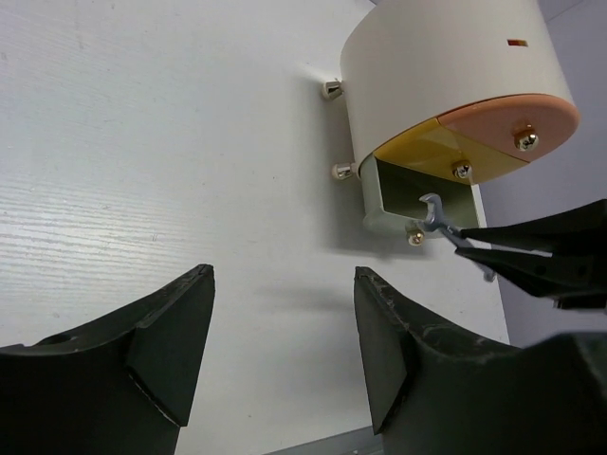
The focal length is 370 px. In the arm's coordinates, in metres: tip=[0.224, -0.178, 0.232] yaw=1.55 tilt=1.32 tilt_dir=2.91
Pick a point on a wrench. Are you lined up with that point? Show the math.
Wrench: pixel (438, 216)
Going straight down, the gripper lands at: (127, 322)
Error right in the image ≈ 0.180 m
Error up in the image ≈ 0.083 m
Image right, in the arm's axes = (cos(yaw), sin(yaw)) = (cos(1.55), sin(1.55)) = (0.021, 1.000)
Image up, in the arm's axes = (-sin(yaw), cos(yaw)) = (-1.000, 0.021)
Move = error right × image right + error up × image up = 0.180 × (0.021, 1.000) + 0.083 × (-1.000, 0.021) = (-0.079, 0.182) m
Goal = tip + move = (0.224, -0.178) + (-0.079, 0.182) = (0.145, 0.004) m
Distance to move = √((-0.079)² + 0.182²) = 0.198 m
Lined up (within 0.02 m)? 0.198 ≥ 0.02, so no
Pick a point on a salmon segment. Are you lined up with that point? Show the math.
Salmon segment: pixel (512, 123)
Going straight down, the gripper lands at: (127, 322)
Error right in the image ≈ 0.273 m
Error up in the image ≈ 0.195 m
Image right, in the arm's axes = (cos(yaw), sin(yaw)) = (cos(1.55), sin(1.55)) = (0.021, 1.000)
Image up, in the arm's axes = (-sin(yaw), cos(yaw)) = (-1.000, 0.021)
Move = error right × image right + error up × image up = 0.273 × (0.021, 1.000) + 0.195 × (-1.000, 0.021) = (-0.189, 0.277) m
Goal = tip + move = (0.224, -0.178) + (-0.189, 0.277) = (0.035, 0.099) m
Distance to move = √((-0.189)² + 0.277²) = 0.335 m
Lined up (within 0.02 m)? 0.335 ≥ 0.02, so no
